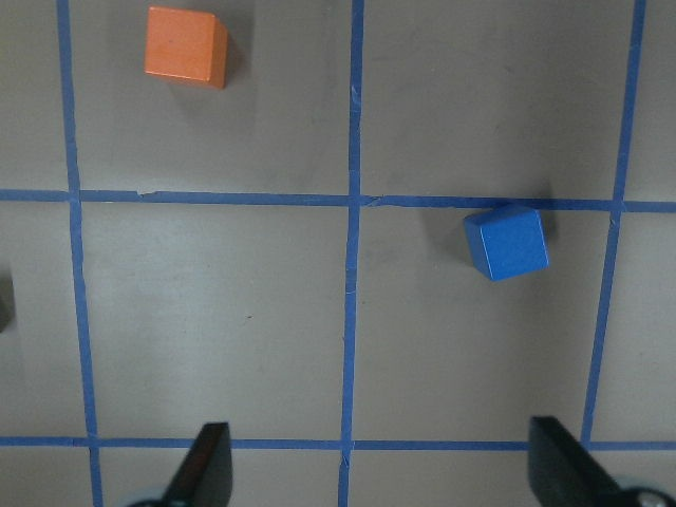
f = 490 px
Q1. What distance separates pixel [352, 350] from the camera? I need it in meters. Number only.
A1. 0.463

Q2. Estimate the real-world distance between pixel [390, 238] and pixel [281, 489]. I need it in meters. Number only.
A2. 0.274

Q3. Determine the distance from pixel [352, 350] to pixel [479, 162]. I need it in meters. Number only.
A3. 0.206

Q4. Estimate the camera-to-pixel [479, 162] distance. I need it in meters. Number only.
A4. 0.432

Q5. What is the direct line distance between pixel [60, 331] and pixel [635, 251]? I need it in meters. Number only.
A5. 0.535

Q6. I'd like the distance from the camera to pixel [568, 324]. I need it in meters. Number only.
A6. 0.463

